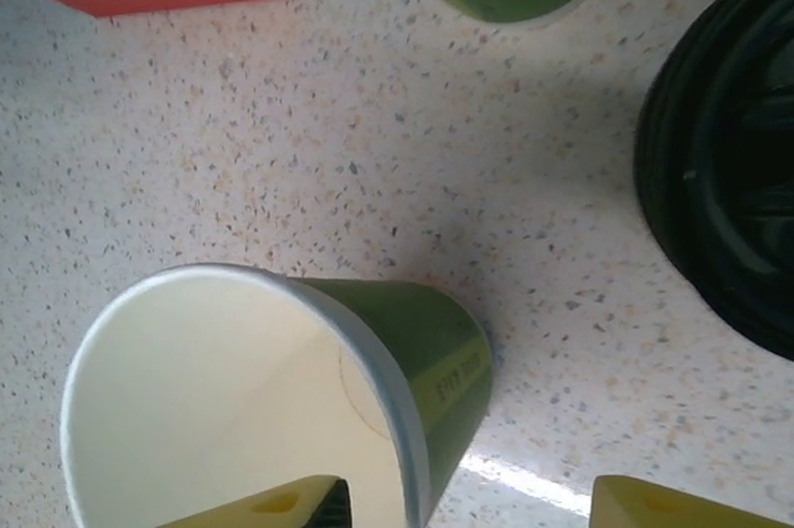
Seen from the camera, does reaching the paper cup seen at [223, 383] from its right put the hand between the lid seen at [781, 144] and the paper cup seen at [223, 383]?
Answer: yes
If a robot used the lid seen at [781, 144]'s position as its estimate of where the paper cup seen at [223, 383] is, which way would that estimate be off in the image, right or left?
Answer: right
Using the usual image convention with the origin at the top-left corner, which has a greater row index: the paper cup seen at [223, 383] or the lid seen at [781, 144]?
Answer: the paper cup
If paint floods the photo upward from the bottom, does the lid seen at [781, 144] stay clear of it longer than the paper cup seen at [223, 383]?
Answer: yes
